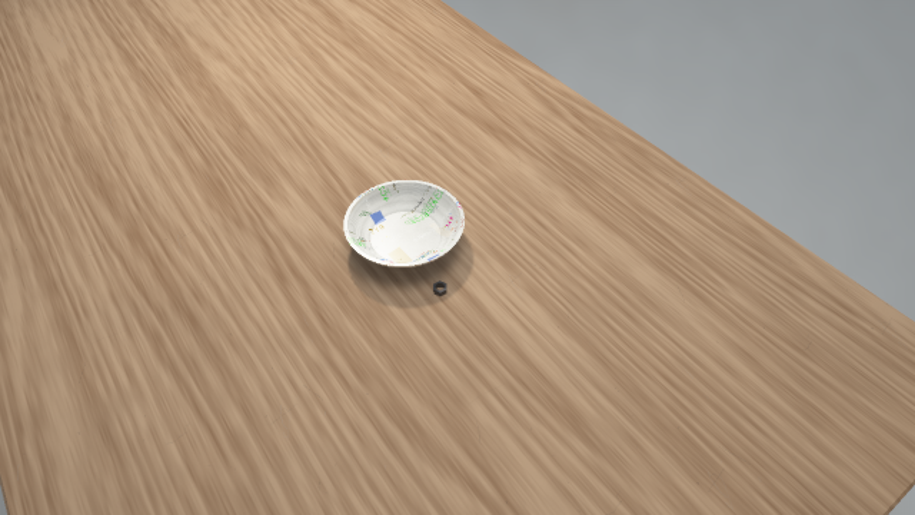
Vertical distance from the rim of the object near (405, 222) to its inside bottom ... 0.7 in
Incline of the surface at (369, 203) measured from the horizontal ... 50°
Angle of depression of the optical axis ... 49°
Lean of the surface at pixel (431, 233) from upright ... 90°
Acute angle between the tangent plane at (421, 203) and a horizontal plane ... 42°
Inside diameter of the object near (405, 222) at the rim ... 3.4 in
